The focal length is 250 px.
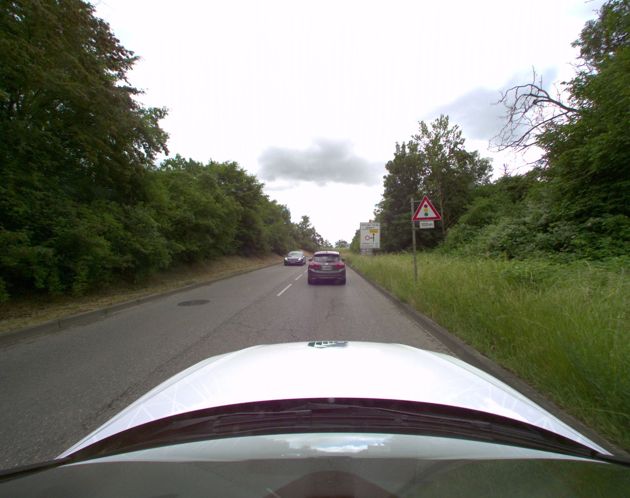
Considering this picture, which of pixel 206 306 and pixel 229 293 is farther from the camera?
pixel 229 293

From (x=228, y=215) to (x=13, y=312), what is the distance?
9.60m

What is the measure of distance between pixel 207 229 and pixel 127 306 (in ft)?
22.5

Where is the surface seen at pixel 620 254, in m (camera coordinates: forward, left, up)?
(7.45, -9.68, -0.19)

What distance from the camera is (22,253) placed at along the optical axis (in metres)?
5.84

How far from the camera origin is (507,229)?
11567 millimetres

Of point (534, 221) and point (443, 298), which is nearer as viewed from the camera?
point (443, 298)

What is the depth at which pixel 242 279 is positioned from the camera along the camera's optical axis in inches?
513

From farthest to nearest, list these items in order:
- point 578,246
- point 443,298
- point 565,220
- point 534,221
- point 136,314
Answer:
point 534,221
point 565,220
point 578,246
point 136,314
point 443,298

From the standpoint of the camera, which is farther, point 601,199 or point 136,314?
point 601,199

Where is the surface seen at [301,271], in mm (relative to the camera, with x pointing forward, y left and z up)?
(17762, 938, -1608)

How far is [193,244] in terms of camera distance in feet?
40.9

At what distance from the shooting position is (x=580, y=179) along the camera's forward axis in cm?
949

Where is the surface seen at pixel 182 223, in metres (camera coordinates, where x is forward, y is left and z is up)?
(12.00, 6.27, 1.17)

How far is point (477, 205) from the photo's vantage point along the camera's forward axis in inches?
693

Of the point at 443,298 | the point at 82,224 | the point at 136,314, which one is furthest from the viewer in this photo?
the point at 82,224

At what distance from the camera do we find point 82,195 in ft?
29.8

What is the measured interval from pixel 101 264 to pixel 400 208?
99.4ft

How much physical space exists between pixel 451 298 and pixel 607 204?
10596 millimetres

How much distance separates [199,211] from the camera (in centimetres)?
1280

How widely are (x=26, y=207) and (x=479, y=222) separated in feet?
76.9

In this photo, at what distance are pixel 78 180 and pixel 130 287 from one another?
4.05 meters

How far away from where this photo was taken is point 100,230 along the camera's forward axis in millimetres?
8178
